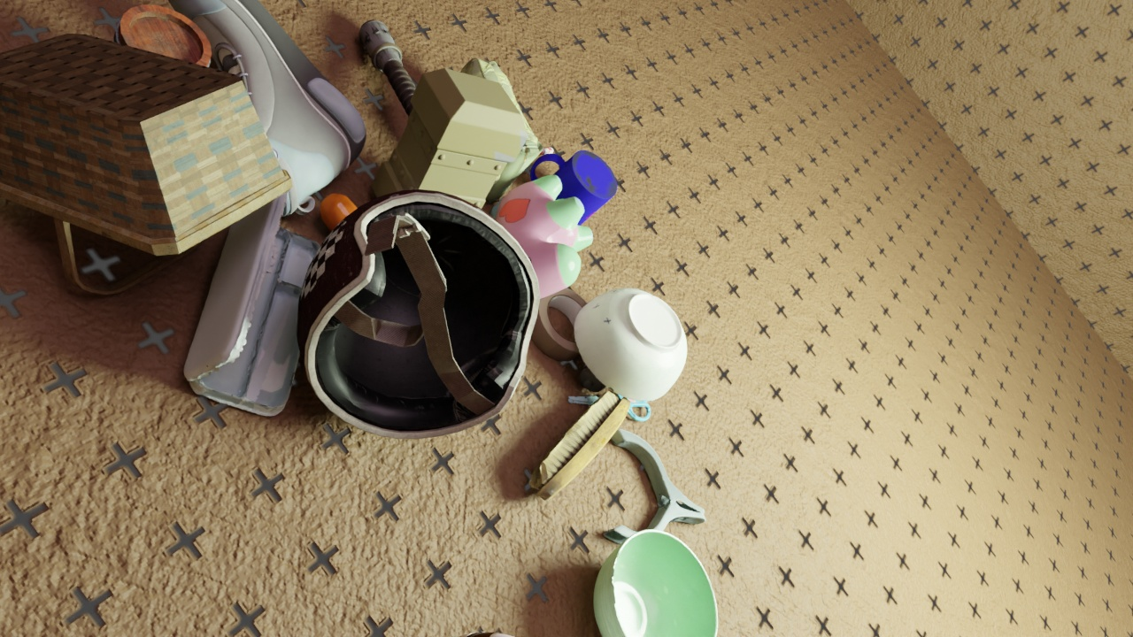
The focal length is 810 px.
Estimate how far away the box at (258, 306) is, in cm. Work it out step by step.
Opposite edges: (282, 198), (215, 401)
Real size across the view ≈ 20.4 cm
Size in the image = √((282 − 215)² + (401 − 198)²) = 214 px
Distance from the camera = focal length × real size / size in the image = 810 × 20.4 / 214 = 77.2 cm
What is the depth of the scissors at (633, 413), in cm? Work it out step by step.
Opposite edges: (567, 401), (651, 413)
Real size across the view ≈ 10.9 cm
Size in the image = √((651 − 567)² + (413 − 401)²) = 85 px
Distance from the camera = focal length × real size / size in the image = 810 × 10.9 / 85 = 103.9 cm
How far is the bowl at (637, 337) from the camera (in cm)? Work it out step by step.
Opposite edges: (575, 343), (687, 343)
Real size across the view ≈ 14.1 cm
Size in the image = 687 − 575 = 112 px
Distance from the camera = focal length × real size / size in the image = 810 × 14.1 / 112 = 102.0 cm
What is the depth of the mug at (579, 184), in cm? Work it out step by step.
Opposite edges: (541, 154), (601, 207)
Real size across the view ≈ 11.2 cm
Size in the image = √((601 − 541)² + (207 − 154)²) = 80 px
Distance from the camera = focal length × real size / size in the image = 810 × 11.2 / 80 = 113.4 cm
